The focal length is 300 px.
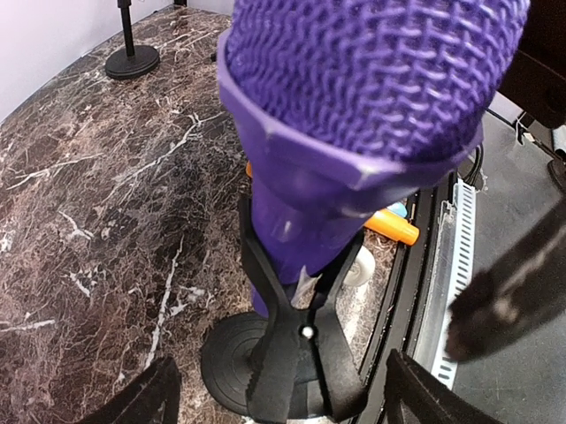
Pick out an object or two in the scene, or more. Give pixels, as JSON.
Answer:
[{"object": "clip", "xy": [296, 353]}]

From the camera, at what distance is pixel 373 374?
28.5 cm

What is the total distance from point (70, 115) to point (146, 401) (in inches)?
20.38

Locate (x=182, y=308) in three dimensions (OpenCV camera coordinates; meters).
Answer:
(-0.097, 0.100, 0.297)

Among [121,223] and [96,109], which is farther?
[96,109]

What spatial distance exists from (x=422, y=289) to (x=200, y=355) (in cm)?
27.1

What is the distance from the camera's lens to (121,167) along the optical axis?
377mm

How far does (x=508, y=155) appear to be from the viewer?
527mm

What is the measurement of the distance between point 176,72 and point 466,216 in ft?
1.830

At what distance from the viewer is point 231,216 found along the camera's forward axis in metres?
0.362

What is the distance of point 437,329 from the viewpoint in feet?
1.039

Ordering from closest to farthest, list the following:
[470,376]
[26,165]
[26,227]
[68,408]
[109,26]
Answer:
1. [68,408]
2. [470,376]
3. [26,227]
4. [26,165]
5. [109,26]

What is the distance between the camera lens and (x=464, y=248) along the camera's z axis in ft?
1.255

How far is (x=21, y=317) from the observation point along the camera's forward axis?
0.252 meters

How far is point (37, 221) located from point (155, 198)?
0.564 feet

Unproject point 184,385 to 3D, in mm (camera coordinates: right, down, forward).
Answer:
(-90, 169, 257)

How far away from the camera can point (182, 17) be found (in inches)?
24.99

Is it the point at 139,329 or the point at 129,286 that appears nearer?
the point at 139,329
